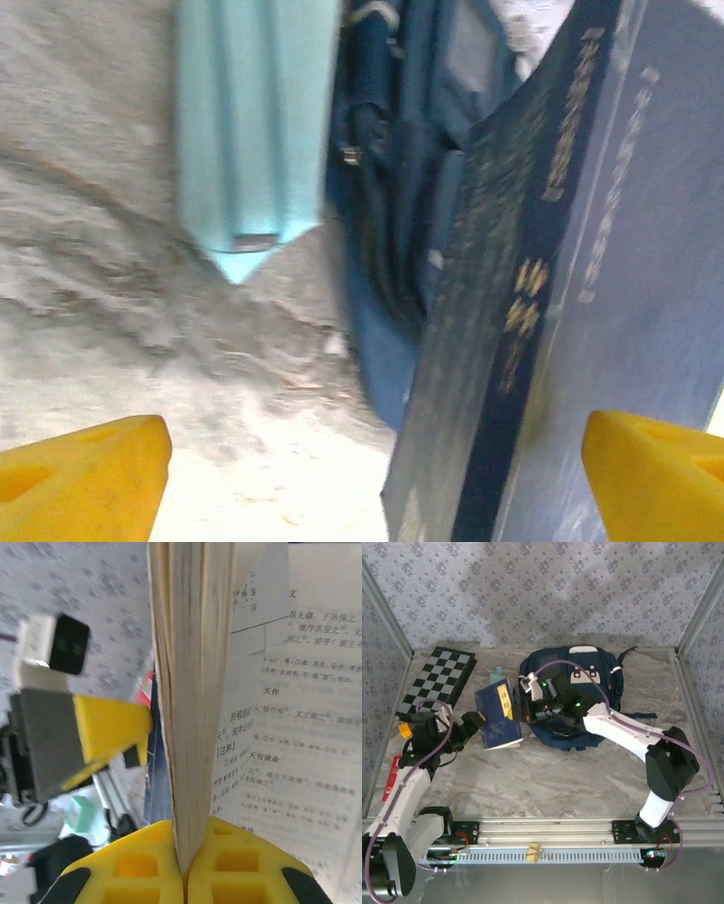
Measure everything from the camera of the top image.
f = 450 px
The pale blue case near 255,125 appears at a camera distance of 222 mm.
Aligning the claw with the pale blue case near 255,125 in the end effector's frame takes 60 mm left and 42 mm up.
